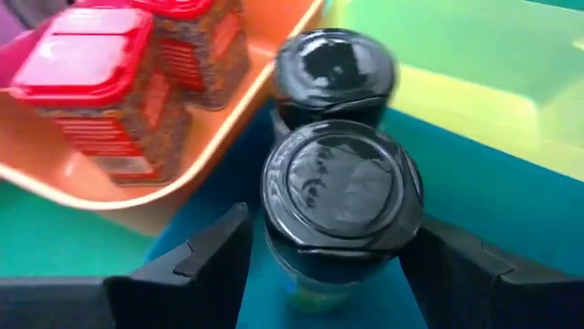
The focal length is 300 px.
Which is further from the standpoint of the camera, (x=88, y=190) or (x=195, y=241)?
(x=88, y=190)

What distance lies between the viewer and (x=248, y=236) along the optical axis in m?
0.09

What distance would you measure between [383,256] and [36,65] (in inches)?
6.20

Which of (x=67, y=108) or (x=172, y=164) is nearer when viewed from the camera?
(x=67, y=108)

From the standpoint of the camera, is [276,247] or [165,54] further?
[165,54]

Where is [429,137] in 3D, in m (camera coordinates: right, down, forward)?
(0.066, -0.015, 0.145)

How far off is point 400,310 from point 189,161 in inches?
6.23

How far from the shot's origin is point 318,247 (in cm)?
6.9

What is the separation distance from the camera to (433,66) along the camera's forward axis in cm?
25.2

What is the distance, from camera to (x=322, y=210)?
0.235 ft

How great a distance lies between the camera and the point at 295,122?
9.9cm

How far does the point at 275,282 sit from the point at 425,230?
0.11 metres

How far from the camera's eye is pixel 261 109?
0.453ft

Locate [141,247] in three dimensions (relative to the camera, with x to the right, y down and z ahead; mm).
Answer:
(-90, 47, 172)

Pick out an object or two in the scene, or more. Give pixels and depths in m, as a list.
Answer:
- black-lidded jar (339, 196): 0.073 m
- teal tray (511, 196): 0.146 m

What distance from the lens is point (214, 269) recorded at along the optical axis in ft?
0.22

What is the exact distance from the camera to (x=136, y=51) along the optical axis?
0.14 meters

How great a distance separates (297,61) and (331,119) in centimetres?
2.4
